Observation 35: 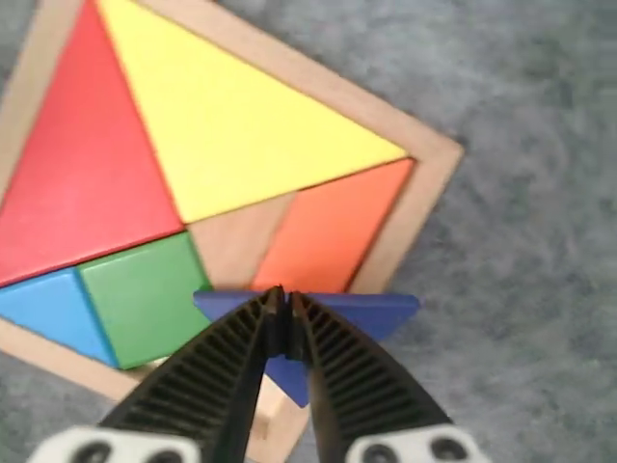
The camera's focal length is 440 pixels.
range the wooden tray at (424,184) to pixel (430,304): 1.7 inches
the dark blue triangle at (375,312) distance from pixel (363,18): 3.4 inches
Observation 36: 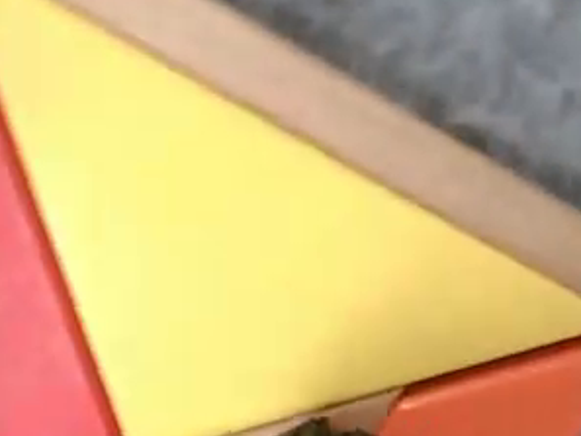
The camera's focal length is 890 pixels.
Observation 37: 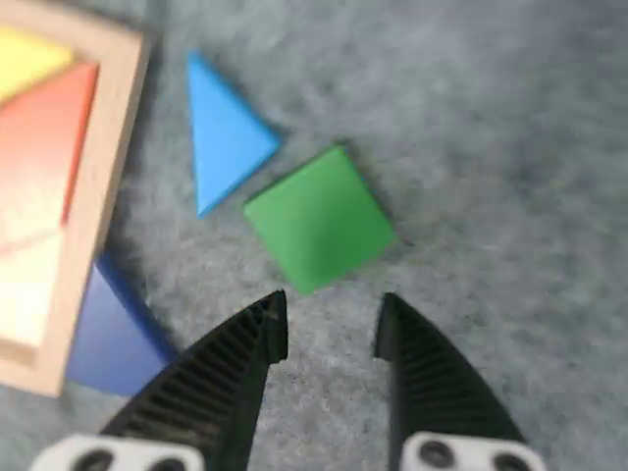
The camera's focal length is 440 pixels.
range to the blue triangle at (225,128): 5.0 inches
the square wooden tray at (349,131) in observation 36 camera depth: 4.5 inches
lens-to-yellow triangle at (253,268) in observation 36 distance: 4.7 inches
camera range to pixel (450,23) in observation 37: 5.0 inches
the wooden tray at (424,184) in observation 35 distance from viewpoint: 5.1 inches
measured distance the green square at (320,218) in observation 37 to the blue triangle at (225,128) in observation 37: 1.5 inches
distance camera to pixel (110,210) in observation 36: 4.7 inches
